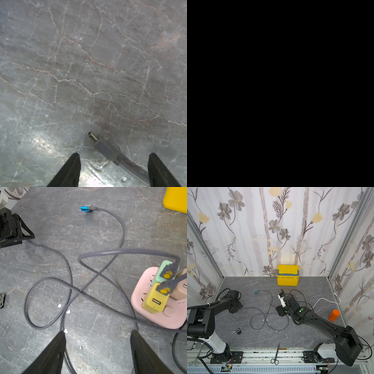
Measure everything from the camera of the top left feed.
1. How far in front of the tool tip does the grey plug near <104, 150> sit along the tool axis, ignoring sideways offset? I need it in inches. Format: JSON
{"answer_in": 0.4}
